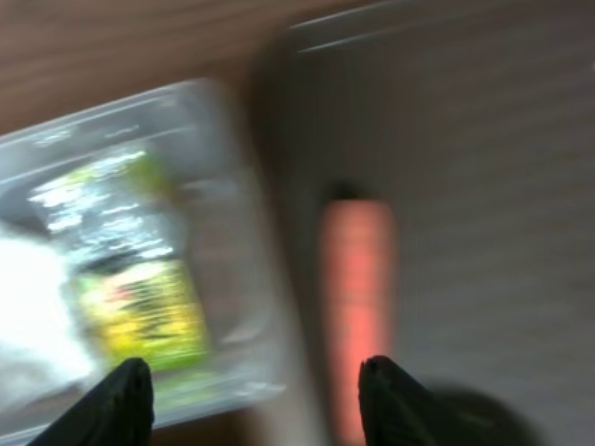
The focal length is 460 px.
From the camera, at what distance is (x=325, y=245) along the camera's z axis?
0.273m

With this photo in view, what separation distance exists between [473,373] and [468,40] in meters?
0.195

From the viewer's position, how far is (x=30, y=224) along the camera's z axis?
0.890 ft

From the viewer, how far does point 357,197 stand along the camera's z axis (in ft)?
0.907

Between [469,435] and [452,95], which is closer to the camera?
[469,435]

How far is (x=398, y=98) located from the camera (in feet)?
0.932

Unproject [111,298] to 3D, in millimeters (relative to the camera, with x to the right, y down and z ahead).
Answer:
(-102, 41, 243)

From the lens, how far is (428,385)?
0.261 meters

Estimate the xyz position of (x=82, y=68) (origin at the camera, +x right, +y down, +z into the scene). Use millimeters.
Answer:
(-146, -105, 298)

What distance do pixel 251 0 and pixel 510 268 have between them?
0.755 feet

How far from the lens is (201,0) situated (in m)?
0.302

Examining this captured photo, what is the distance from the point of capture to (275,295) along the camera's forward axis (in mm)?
268

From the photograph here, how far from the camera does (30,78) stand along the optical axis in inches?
11.77

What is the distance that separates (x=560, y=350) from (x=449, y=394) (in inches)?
2.50

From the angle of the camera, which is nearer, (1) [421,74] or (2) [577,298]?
(2) [577,298]

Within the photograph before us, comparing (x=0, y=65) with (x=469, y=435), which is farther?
(x=0, y=65)

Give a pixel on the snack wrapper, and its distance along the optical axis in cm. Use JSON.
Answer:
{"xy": [132, 265], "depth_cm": 23.5}
